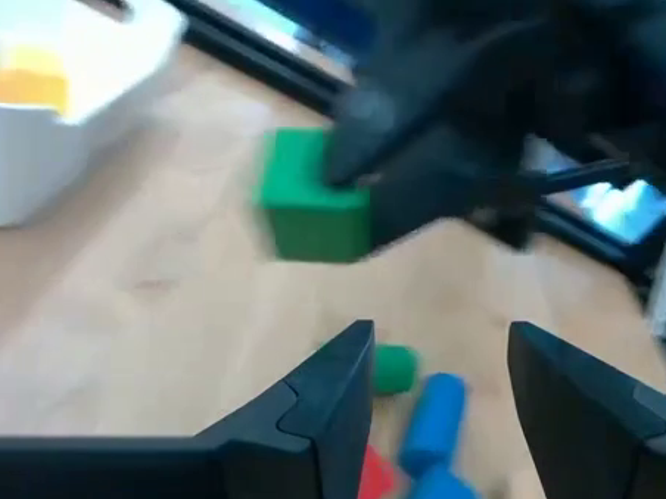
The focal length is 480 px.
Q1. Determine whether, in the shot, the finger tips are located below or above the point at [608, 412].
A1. Above.

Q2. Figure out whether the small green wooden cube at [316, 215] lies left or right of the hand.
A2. Left.

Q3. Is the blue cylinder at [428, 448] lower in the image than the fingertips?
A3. Yes.

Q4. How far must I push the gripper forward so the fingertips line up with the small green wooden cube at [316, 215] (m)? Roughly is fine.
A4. Approx. 0.03 metres.

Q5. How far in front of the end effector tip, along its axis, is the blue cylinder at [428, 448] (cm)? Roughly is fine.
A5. Approx. 11 centimetres.

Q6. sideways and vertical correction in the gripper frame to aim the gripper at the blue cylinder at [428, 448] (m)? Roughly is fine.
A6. 0.01 metres right, then 0.12 metres down.

